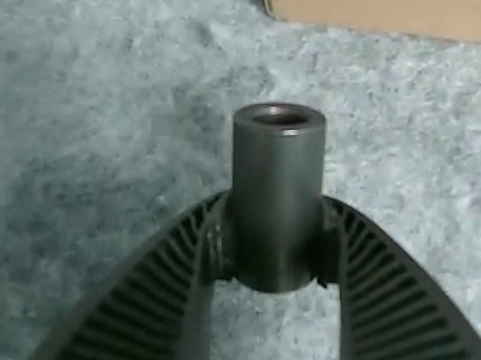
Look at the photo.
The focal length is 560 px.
Operator: Estimate the physical length of the black sleeve from the picture. Use a full sentence.
Robot: The real-world length of the black sleeve comes to approximately 1.5 inches.
Operator: Quick check: width of the black sleeve? Use a full sentence.
Robot: In reality, the black sleeve is 0.7 inches wide.
